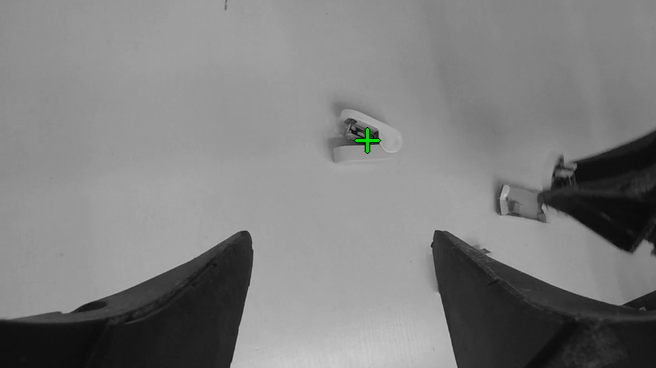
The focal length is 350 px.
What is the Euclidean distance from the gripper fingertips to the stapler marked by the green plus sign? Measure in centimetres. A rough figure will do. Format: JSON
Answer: {"result_cm": 21}
